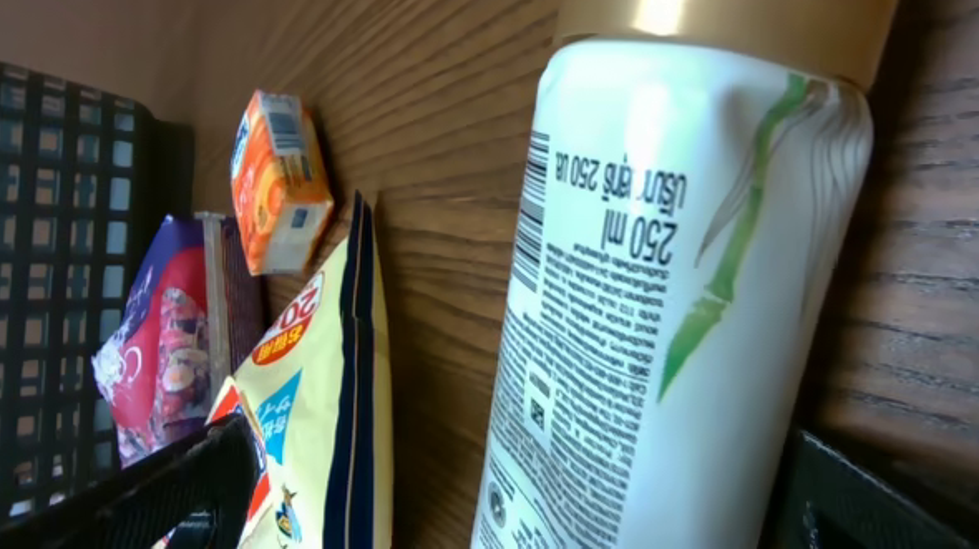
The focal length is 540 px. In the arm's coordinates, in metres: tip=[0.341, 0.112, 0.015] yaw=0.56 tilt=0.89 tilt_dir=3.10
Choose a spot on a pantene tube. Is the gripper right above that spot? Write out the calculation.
Pantene tube: at (701, 143)
Going straight down, the gripper lands at: (511, 445)
Gap right in the image ≈ 0.039 m
Gap up in the image ≈ 0.047 m
Image right, in the arm's axes = (cos(yaw), sin(yaw)) = (cos(0.56), sin(0.56)) = (0.847, 0.531)
Image up, in the arm's axes = (-sin(yaw), cos(yaw)) = (-0.531, 0.847)
Move = gap right * image right + gap up * image up = 0.039 * (0.847, 0.531) + 0.047 * (-0.531, 0.847) = (0.008, 0.061) m
New position = tip + move = (0.341, 0.112) + (0.008, 0.061) = (0.349, 0.173) m
Distance to move = sqrt(0.008^2 + 0.061^2) = 0.062 m
Lined up (within 0.02 m)? 0.062 >= 0.02, so no
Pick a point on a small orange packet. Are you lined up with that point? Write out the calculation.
Small orange packet: at (282, 201)
Going straight down, the gripper lands at: (511, 445)
Gap right in the image ≈ -0.156 m
Gap up in the image ≈ 0.058 m
Image right, in the arm's axes = (cos(yaw), sin(yaw)) = (cos(0.56), sin(0.56)) = (0.847, 0.531)
Image up, in the arm's axes = (-sin(yaw), cos(yaw)) = (-0.531, 0.847)
Move = gap right * image right + gap up * image up = -0.156 * (0.847, 0.531) + 0.058 * (-0.531, 0.847) = (-0.163, -0.034) m
New position = tip + move = (0.341, 0.112) + (-0.163, -0.034) = (0.178, 0.078) m
Distance to move = sqrt((-0.163)^2 + (-0.034)^2) = 0.167 m
Lined up (within 0.02 m)? 0.167 >= 0.02, so no
